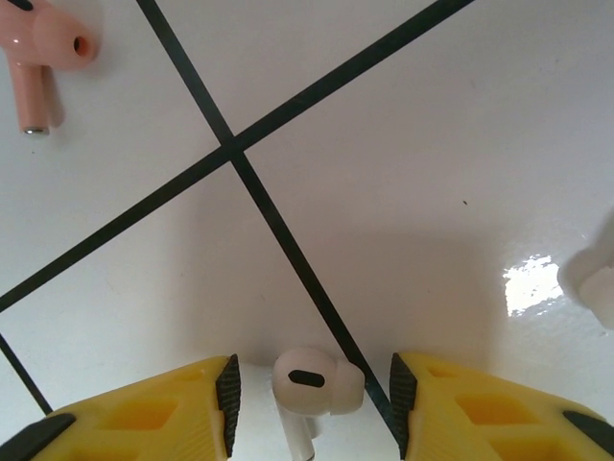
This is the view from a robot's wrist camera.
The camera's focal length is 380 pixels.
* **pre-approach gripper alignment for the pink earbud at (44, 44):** Left by 0.060 m and up by 0.073 m
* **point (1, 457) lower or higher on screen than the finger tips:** Lower
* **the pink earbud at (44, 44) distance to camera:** 0.083 m
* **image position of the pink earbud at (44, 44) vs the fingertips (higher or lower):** Higher
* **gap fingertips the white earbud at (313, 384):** 0.006 m
